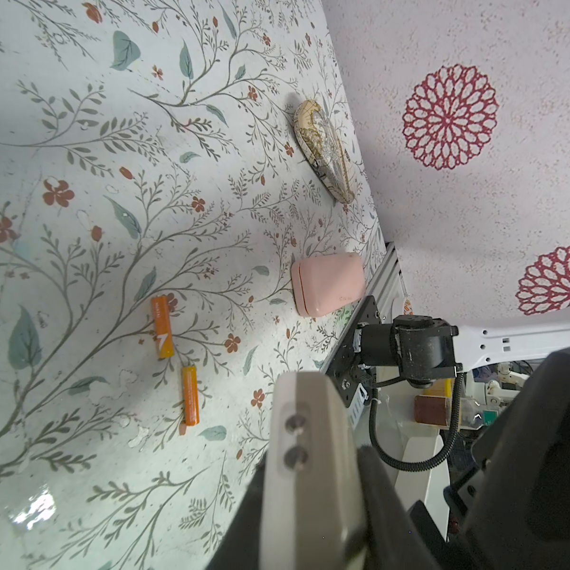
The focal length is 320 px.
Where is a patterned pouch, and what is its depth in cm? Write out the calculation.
Position in the image: (316, 133)
Edges: (299, 107), (354, 198)
Size in the image = √((354 − 299)² + (198 − 107)²) = 106 px
True size ≈ 15.0 cm
Depth = focal length × true size ÷ size in the image = 320 × 15.0 ÷ 106 = 45.3 cm
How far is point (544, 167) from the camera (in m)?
0.583
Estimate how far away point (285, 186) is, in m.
0.404
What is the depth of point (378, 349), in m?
0.484
